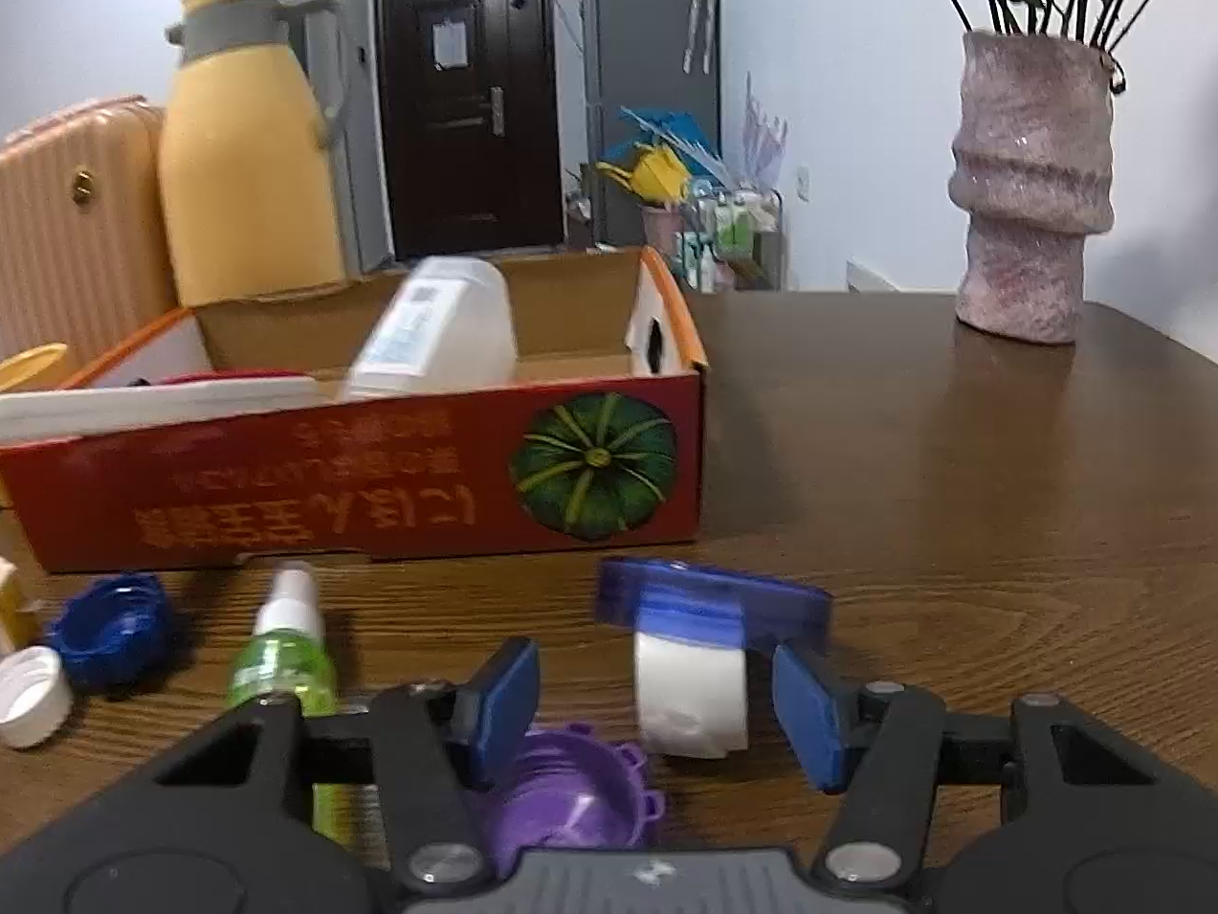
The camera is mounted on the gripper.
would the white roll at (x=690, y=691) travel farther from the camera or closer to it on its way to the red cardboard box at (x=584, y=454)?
Farther
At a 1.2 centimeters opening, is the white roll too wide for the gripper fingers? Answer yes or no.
Yes
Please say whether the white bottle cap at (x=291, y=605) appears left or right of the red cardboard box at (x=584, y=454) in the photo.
Left
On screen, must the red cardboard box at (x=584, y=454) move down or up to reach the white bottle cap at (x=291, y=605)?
Down
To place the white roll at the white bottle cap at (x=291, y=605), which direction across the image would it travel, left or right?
Left
